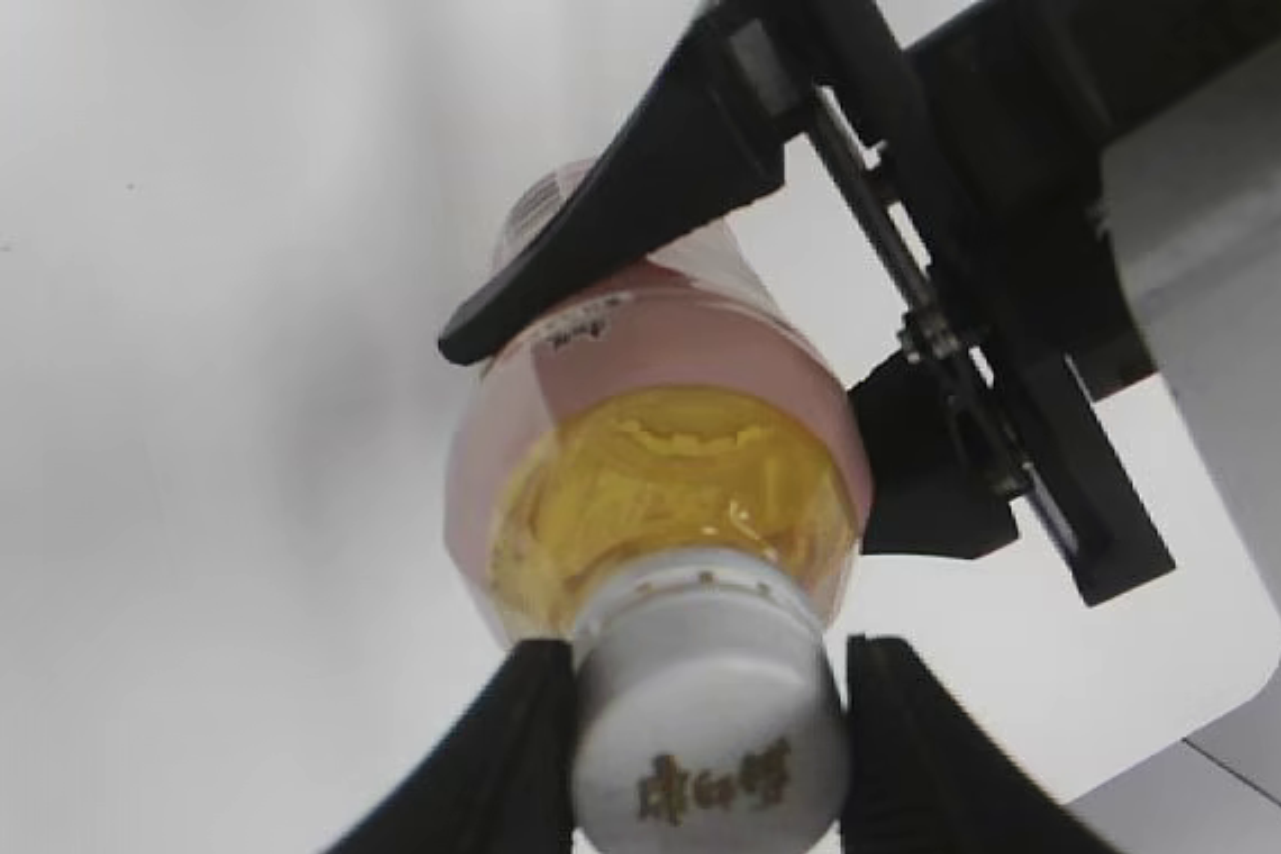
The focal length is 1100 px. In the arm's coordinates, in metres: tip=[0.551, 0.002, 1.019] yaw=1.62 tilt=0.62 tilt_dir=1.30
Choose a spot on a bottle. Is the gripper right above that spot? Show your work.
Bottle: at (675, 450)
Spot straight below the gripper: (159, 149)
Error right in the image ≈ 0.011 m
Error up in the image ≈ 0.019 m (measured parallel to the ground, though from here the point appears below the landing spot)
Image right, in the arm's axes = (cos(yaw), sin(yaw)) = (cos(1.62), sin(1.62)) = (-0.049, 0.999)
Image up, in the arm's axes = (-sin(yaw), cos(yaw)) = (-0.999, -0.049)
Move = error right × image right + error up × image up = 0.011 × (-0.049, 0.999) + 0.019 × (-0.999, -0.049) = (-0.020, 0.010) m
New position = tip + move = (0.551, 0.002) + (-0.020, 0.010) = (0.531, 0.012) m
Distance to move = √((-0.020)² + 0.010²) = 0.022 m
Lined up (within 0.02 m)? 0.022 ≥ 0.02, so no
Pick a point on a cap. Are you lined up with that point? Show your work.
Cap: at (711, 765)
Spot straight below the gripper: (159, 149)
Error right in the image ≈ -0.008 m (measured parallel to the ground, though from here the point appears right of the landing spot)
Error up in the image ≈ 0.011 m (measured parallel to the ground, though from here the point appears below the landing spot)
Image right, in the arm's axes = (cos(yaw), sin(yaw)) = (cos(1.62), sin(1.62)) = (-0.049, 0.999)
Image up, in the arm's axes = (-sin(yaw), cos(yaw)) = (-0.999, -0.049)
Move = error right × image right + error up × image up = -0.008 × (-0.049, 0.999) + 0.011 × (-0.999, -0.049) = (-0.011, -0.009) m
New position = tip + move = (0.551, 0.002) + (-0.011, -0.009) = (0.540, -0.007) m
Distance to move = √((-0.011)² + (-0.009)²) = 0.014 m
Lined up (within 0.02 m)? 0.014 < 0.02, so yes
